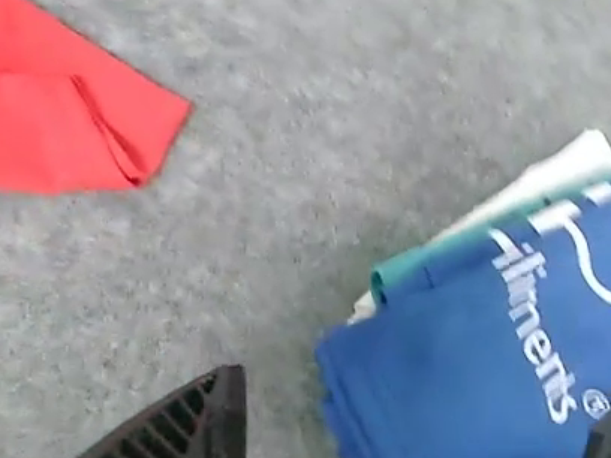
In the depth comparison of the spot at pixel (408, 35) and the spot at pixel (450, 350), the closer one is the spot at pixel (450, 350).
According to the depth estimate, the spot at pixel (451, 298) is 10.1 inches from the camera.
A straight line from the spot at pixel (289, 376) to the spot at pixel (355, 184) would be 3.7 inches long.
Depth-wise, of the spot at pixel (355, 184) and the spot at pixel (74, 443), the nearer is the spot at pixel (74, 443).
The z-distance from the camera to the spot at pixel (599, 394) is 10.9 inches.
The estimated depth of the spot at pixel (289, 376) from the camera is 11.8 inches.
